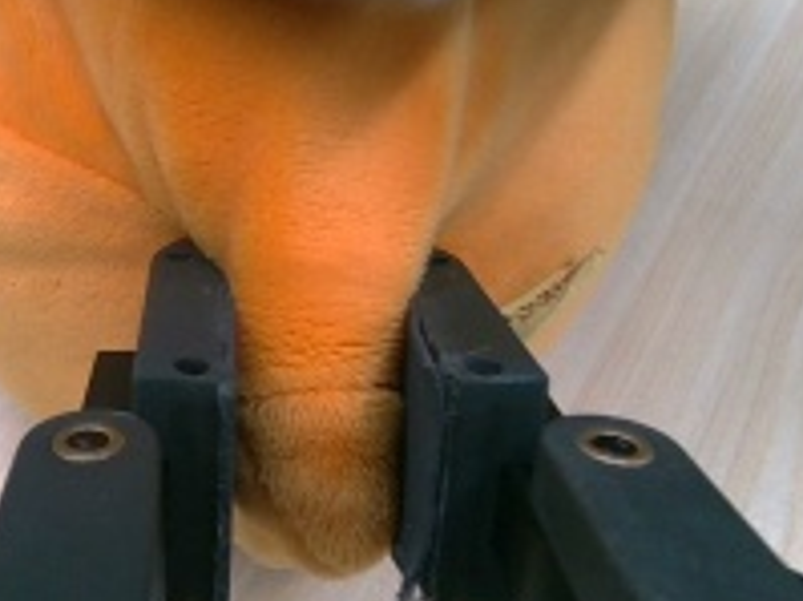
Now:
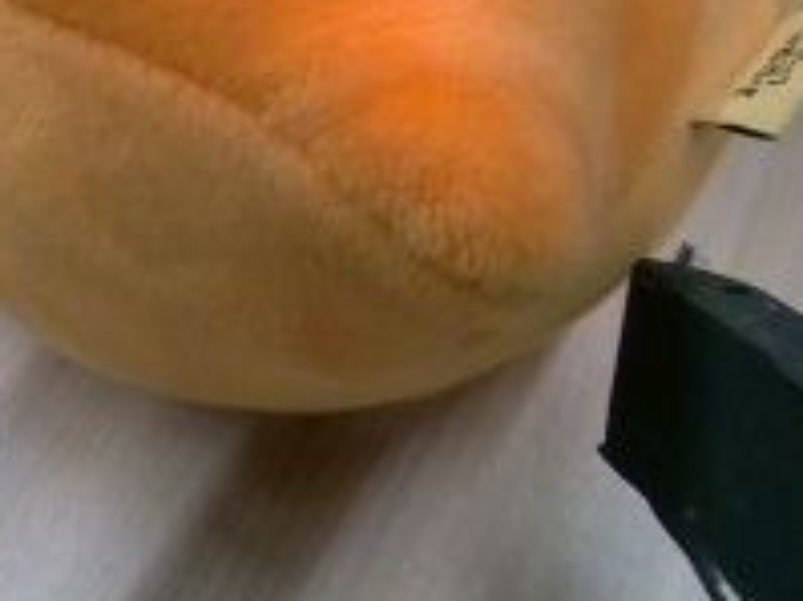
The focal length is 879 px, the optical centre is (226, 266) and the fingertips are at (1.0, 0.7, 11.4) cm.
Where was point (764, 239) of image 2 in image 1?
[609, 379]
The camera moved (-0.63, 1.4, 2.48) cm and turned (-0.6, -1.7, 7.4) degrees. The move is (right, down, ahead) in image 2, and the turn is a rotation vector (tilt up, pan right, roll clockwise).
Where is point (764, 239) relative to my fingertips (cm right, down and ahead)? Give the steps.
Match in image 1: (609, 379)
Lens distortion: small
With the camera's turn undone = (609, 379) rotated by (0.6, 1.7, -7.4) degrees = (651, 319)
Disparity in x = 651 - 764 = -113 px
Pixels from centre = 651 - 226 = 425 px
Depth = (focal length · move right - pixels from centre · move ahead) / disparity = (879 · (-0.63) - 425 · 2.48) / (-113) = (-553.77 - 1054) / (-113) = -1607.77 / (-113) = 14.2 cm
Right of the camera = (x - centre x) · depth / focal length = (764 - 226) · 14.2 / 879 = 8.7 cm
Down from the camera = (y - centre y) · depth / focal length = (239 - 266) · 14.2 / 879 = -0.4 cm
From the fingertips = (right, down, depth) - fingertips = (8.7, -0.4, 14.2) - (1.0, 0.7, 11.4) = (7.7, -1.1, 2.8) cm
Would closing now pinch that exact spot? no
